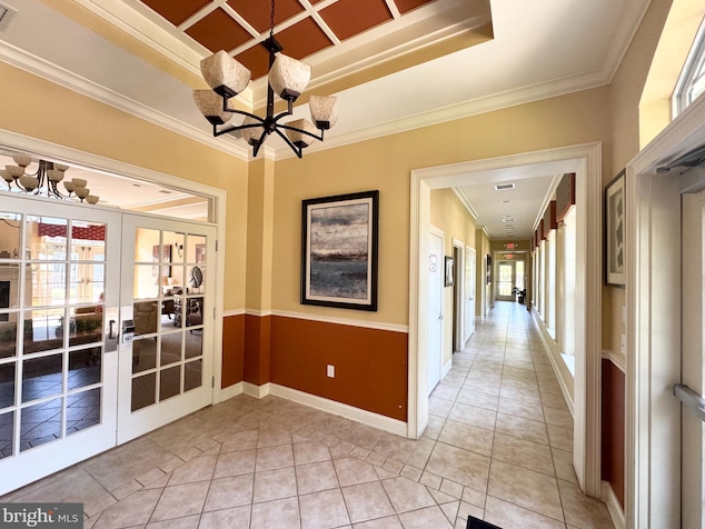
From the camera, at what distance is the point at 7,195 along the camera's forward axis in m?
1.92

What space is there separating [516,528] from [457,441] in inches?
34.6

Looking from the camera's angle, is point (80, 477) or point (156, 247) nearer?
point (80, 477)

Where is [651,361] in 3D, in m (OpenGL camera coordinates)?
(1.53, -0.50, -1.48)

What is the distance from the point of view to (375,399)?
9.34ft

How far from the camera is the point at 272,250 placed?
3543 millimetres

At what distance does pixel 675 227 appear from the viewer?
147 cm

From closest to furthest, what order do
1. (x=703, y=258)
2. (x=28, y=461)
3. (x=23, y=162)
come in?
1. (x=703, y=258)
2. (x=28, y=461)
3. (x=23, y=162)

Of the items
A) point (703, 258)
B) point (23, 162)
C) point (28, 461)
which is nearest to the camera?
point (703, 258)

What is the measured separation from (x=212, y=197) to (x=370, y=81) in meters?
2.09

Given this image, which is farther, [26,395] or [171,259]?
[171,259]

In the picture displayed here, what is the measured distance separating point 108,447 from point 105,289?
52.2 inches

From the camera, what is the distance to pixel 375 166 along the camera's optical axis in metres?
2.89

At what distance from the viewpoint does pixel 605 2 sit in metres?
1.49

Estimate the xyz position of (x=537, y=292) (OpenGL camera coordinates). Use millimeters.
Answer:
(5483, -840, -8522)

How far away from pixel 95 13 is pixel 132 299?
6.80 ft

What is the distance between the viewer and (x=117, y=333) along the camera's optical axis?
249cm

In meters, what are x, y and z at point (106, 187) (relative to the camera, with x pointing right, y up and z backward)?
(-4.68, 1.47, -5.48)

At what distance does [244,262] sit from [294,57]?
7.34 feet

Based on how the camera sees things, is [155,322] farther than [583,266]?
Yes

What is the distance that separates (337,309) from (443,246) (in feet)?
6.71

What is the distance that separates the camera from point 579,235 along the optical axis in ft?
6.94

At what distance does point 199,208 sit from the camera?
672cm
